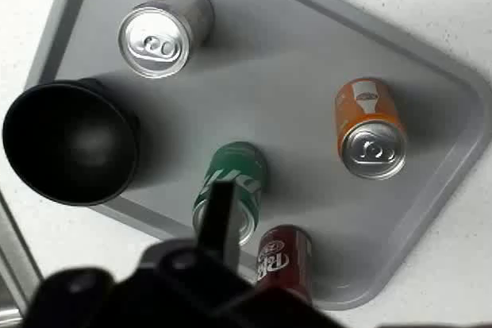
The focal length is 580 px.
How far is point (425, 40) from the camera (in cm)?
53.0
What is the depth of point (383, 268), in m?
0.619
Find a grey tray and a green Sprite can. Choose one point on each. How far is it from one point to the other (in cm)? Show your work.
Grey tray: pixel (292, 44), depth ~ 53.5 cm
Green Sprite can: pixel (236, 163), depth ~ 53.1 cm
Difference in the image plane ~ 12.1 cm
Depth difference = 53.5 - 53.1 = 0.4 cm
Total distance = sqrt(difference in the image plane**2 + depth difference**2) = sqrt(12.1**2 + 0.4**2) = 12.1 cm
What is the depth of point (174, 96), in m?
0.560
